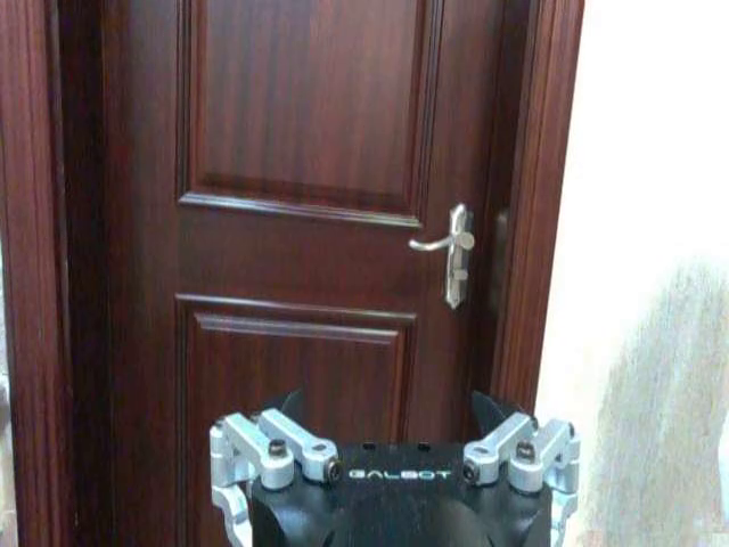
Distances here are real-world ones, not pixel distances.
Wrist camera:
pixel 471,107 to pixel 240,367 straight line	55.4 centimeters
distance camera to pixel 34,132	52.1 centimeters
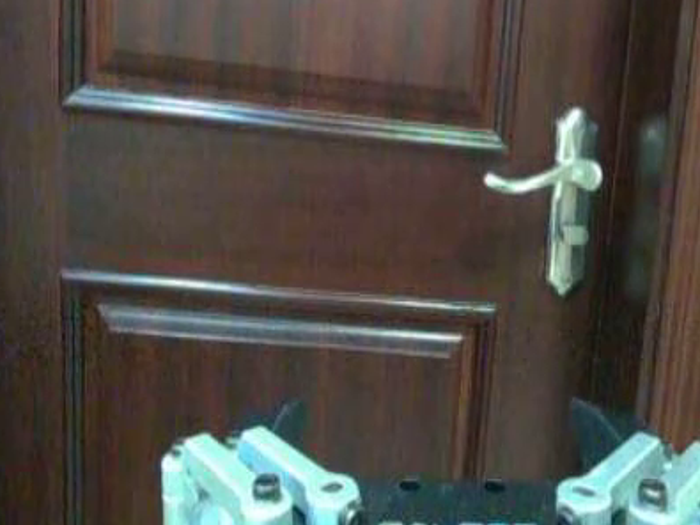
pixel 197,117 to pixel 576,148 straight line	38.1 centimeters
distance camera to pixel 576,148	56.8 centimeters
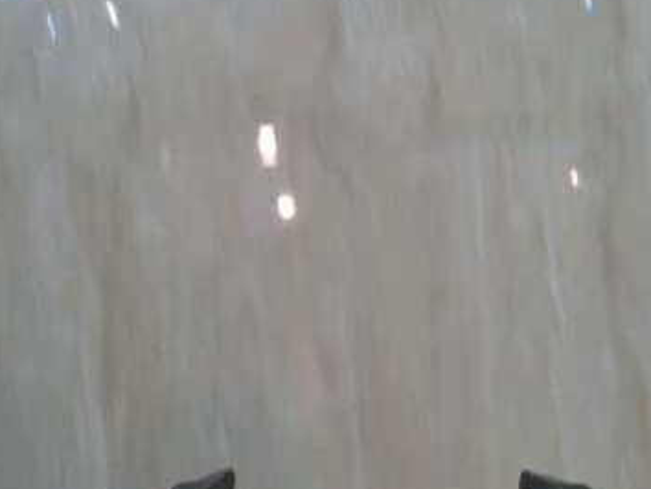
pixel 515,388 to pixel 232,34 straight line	25.3 centimeters
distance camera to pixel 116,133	40.4 centimeters
